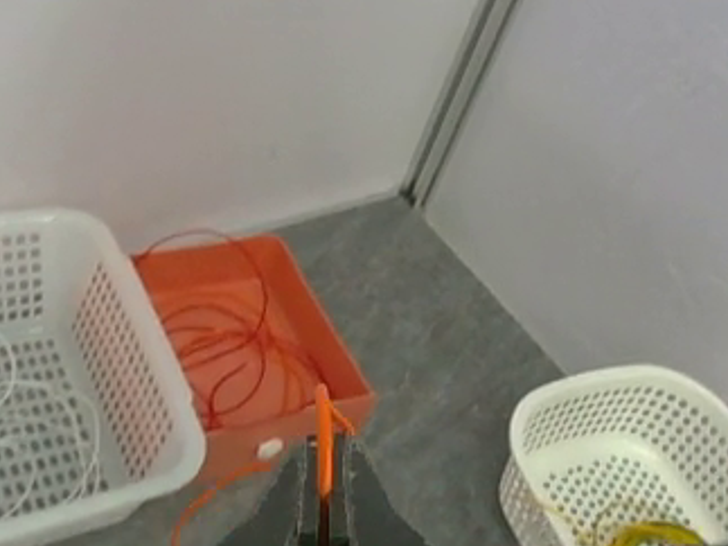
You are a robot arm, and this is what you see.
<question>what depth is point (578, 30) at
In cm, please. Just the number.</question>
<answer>83.8</answer>
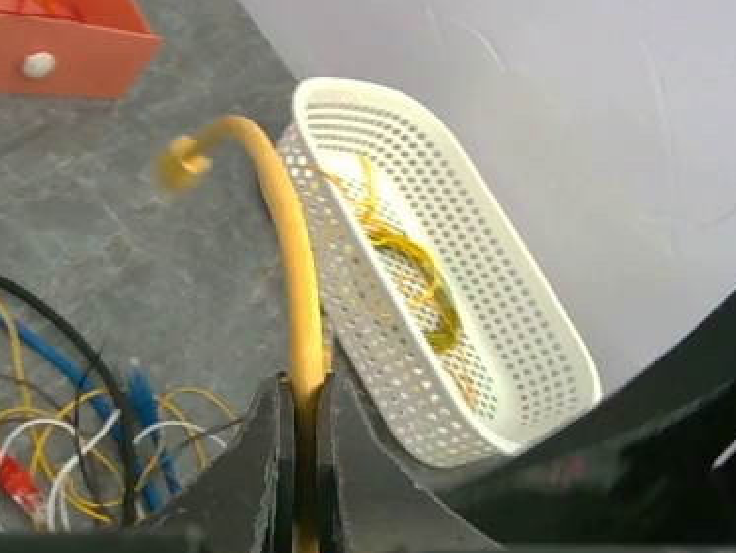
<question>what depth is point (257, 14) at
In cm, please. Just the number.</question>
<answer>86.9</answer>
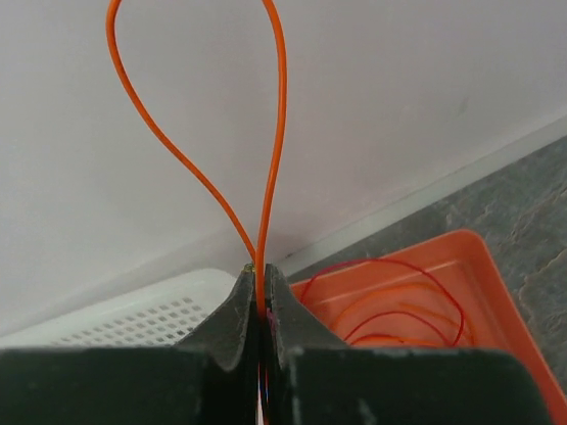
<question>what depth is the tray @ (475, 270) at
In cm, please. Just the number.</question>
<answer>32.0</answer>
